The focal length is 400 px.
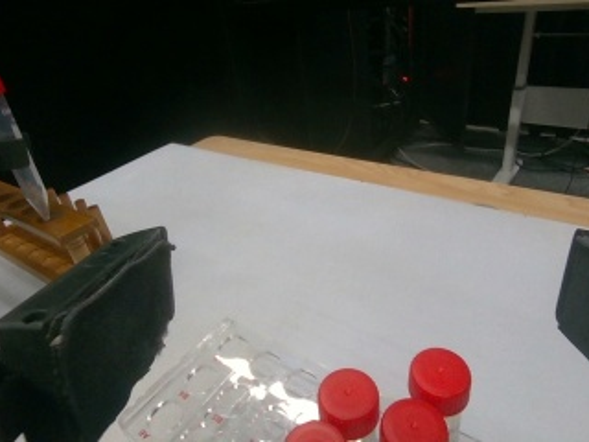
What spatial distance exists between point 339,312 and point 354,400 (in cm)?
20.8

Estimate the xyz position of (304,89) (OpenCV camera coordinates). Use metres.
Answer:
(0.045, -0.540, 1.641)

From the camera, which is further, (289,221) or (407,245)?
(289,221)

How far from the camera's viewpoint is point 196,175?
61.2 centimetres

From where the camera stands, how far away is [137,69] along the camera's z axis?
1.336m

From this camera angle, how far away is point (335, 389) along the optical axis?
13.4 centimetres

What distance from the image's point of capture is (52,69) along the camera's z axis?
1.122 m

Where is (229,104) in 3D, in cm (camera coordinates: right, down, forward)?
(-26.9, -48.8, 169.3)

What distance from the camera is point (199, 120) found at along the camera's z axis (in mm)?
1594

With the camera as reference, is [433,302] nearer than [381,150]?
Yes

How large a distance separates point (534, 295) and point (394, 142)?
1.775m

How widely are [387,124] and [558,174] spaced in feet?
2.569

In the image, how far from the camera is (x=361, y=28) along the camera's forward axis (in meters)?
1.510

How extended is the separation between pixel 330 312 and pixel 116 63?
1235 millimetres

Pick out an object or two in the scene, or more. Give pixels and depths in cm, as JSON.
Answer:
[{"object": "held tube", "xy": [0, 116], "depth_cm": 31.7}]

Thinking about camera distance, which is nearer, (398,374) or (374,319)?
(398,374)

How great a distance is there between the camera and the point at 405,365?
28.3cm

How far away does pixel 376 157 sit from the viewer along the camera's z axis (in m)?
1.870
